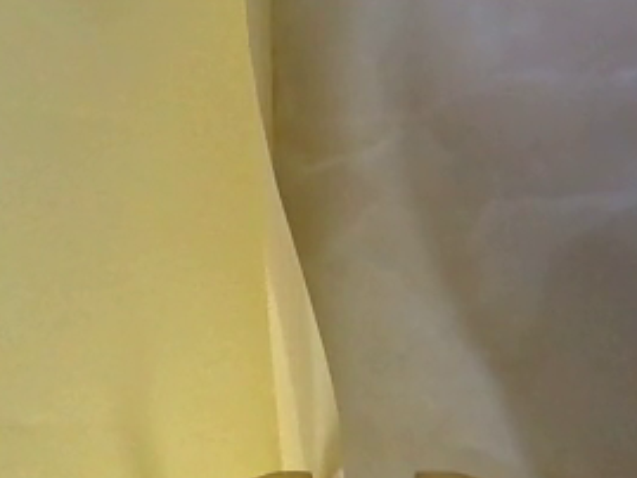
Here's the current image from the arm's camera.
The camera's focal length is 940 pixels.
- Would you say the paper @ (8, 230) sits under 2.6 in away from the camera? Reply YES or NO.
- NO
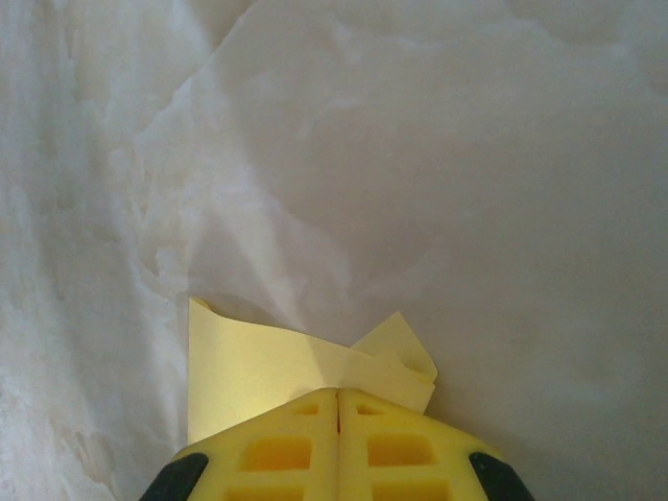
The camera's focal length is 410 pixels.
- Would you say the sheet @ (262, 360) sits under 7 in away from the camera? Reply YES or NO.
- YES
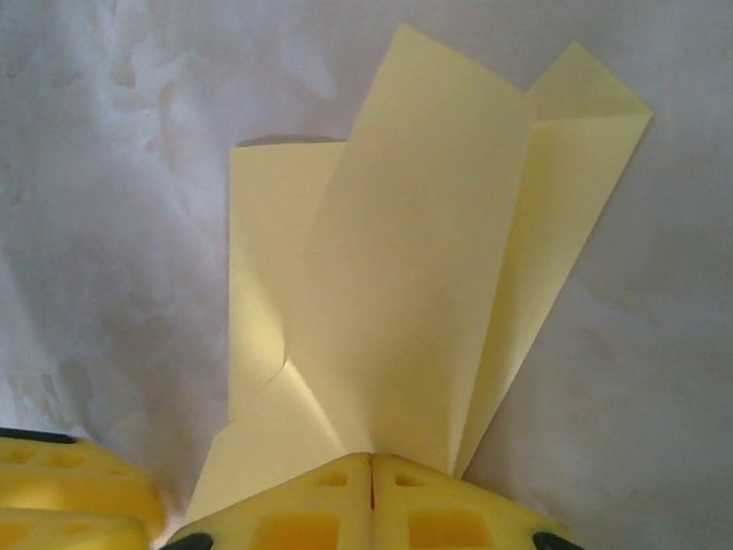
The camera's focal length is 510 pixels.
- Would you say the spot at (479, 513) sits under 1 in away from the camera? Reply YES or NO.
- NO
